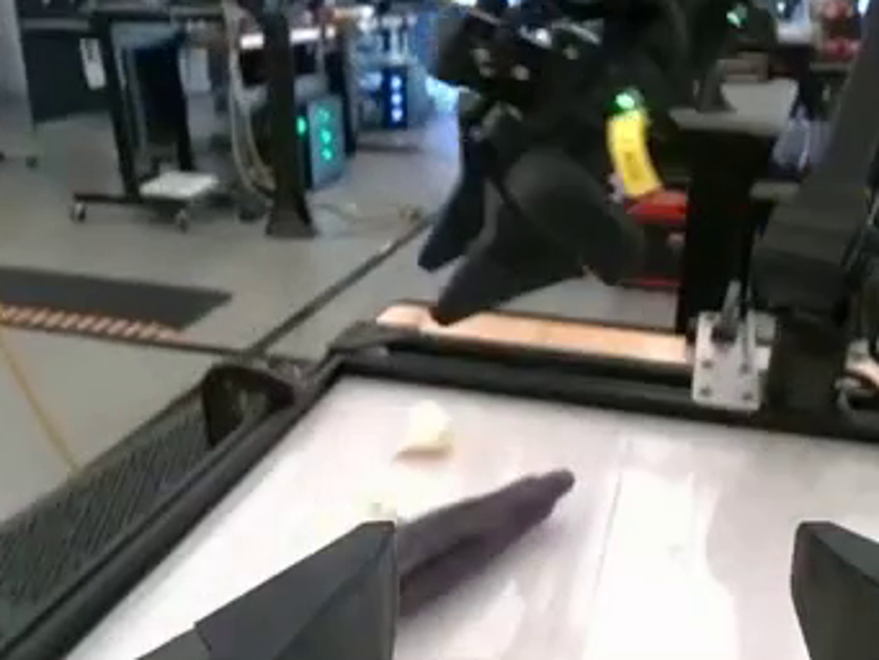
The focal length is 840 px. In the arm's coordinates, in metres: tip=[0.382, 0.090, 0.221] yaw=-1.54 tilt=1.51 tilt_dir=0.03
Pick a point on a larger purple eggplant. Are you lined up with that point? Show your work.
Larger purple eggplant: pixel (460, 534)
Going straight down, the gripper lands: below the picture
Gap right in the picture ≈ -0.044 m
Gap up in the picture ≈ 0.290 m
Picture right, in the arm's axes = (cos(yaw), sin(yaw)) = (cos(-1.54), sin(-1.54)) = (0.031, -1.000)
Picture up, in the arm's axes = (-sin(yaw), cos(yaw)) = (1.000, 0.031)
Move = gap right * picture right + gap up * picture up = -0.044 * (0.031, -1.000) + 0.290 * (1.000, 0.031) = (0.289, 0.053) m
Goal = tip + move = (0.382, 0.090) + (0.289, 0.053) = (0.671, 0.143) m
Distance to move = sqrt(0.289^2 + 0.053^2) = 0.294 m
Lined up (within 0.02 m)? 0.294 >= 0.02, so no
